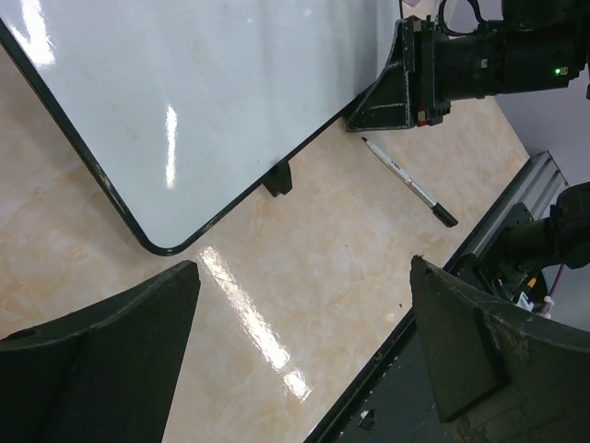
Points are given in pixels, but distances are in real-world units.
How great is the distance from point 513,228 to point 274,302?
0.390m

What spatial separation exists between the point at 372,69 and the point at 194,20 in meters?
0.241

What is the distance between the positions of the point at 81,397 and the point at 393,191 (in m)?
0.402

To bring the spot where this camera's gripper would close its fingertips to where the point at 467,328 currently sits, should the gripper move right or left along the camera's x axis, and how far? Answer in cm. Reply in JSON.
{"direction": "right", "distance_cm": 4.3}

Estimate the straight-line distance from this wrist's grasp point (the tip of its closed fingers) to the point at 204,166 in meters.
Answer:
0.147

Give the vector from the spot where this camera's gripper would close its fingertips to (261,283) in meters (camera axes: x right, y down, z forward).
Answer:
(-0.034, 0.034, 0.162)

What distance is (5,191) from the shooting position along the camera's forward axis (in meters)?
0.235

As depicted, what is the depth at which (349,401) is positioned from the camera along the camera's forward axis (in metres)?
0.321

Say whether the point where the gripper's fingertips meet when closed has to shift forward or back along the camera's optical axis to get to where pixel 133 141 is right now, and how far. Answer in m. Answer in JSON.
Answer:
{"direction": "forward", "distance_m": 0.071}

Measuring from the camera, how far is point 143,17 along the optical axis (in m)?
0.211

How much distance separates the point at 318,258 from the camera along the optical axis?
1.147 ft

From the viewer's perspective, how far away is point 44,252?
23.6 cm

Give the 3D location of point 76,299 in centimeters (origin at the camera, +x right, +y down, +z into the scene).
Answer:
(-14.9, 5.2, 23.8)

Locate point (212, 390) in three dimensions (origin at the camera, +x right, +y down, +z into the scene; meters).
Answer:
(-0.065, 0.125, 0.265)

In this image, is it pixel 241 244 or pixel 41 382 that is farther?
pixel 241 244

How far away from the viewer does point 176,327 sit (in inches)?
4.88

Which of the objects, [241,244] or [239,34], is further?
[241,244]

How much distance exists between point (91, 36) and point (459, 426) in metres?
0.242

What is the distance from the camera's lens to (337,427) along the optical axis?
0.307 m

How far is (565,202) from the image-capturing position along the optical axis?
43.8 cm

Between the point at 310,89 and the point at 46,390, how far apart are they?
32.1cm

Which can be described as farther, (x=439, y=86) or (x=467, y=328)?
(x=439, y=86)

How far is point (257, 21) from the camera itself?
0.277 metres

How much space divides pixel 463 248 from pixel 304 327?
0.269 metres

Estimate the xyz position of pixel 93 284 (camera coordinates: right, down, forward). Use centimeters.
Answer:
(-14.2, 4.3, 24.6)

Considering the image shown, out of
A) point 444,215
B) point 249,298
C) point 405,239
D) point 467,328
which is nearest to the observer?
point 467,328

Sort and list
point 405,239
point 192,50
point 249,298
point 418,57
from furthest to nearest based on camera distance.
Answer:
point 405,239 > point 418,57 > point 249,298 > point 192,50
